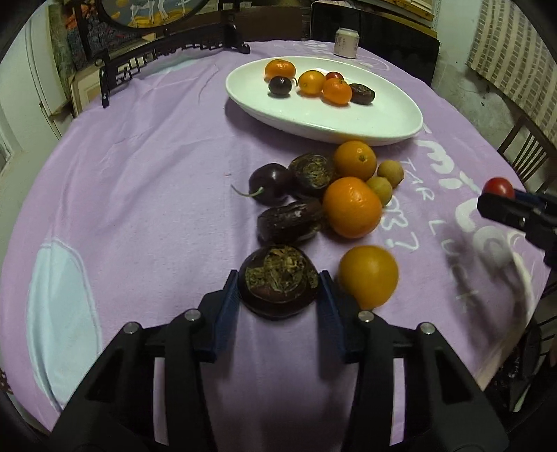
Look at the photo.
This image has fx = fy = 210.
- larger camera distance the surface at (333, 332) or the surface at (218, 82): The surface at (218, 82)
- larger camera distance the surface at (378, 215) or the surface at (143, 330): The surface at (378, 215)
- larger camera distance the surface at (217, 77) or the surface at (232, 352): The surface at (217, 77)
